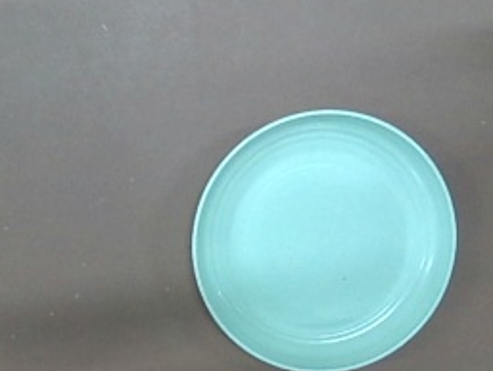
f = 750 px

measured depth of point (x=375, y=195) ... 57 cm
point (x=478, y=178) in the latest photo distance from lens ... 59 cm
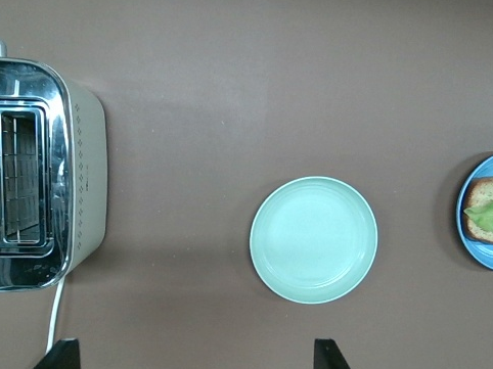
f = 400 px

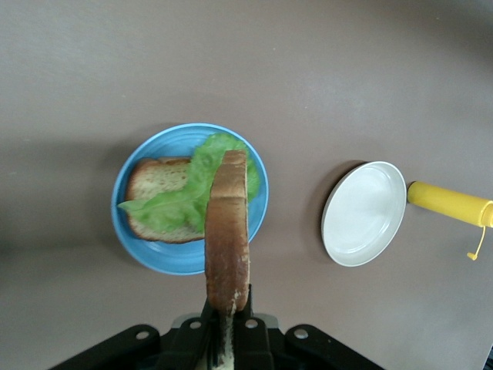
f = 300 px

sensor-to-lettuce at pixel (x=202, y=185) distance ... 35 cm
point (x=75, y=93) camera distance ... 30 cm
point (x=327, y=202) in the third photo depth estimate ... 49 cm
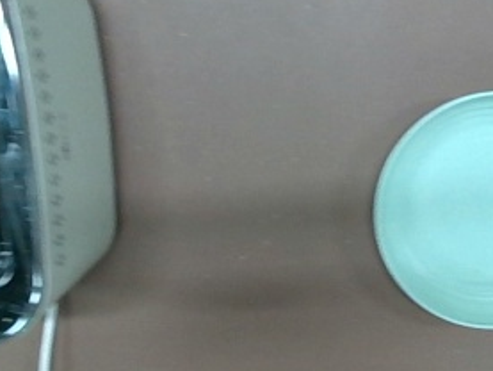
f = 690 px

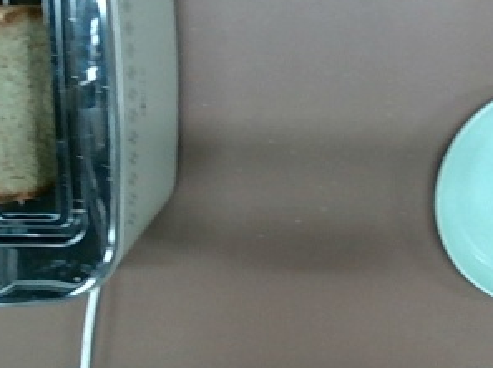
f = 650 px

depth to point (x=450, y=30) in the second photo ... 64 cm
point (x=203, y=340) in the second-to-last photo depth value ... 62 cm
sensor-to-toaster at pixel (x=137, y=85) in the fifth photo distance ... 41 cm
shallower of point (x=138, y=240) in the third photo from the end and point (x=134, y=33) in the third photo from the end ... Point (x=134, y=33) in the third photo from the end
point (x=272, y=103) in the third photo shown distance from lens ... 41 cm
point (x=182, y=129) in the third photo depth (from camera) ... 34 cm
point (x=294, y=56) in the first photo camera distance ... 57 cm
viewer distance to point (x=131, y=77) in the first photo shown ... 56 cm
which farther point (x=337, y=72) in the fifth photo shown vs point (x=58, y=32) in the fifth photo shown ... Point (x=337, y=72) in the fifth photo shown
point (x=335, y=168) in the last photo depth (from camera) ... 55 cm
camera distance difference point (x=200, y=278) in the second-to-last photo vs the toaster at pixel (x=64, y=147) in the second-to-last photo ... 14 cm
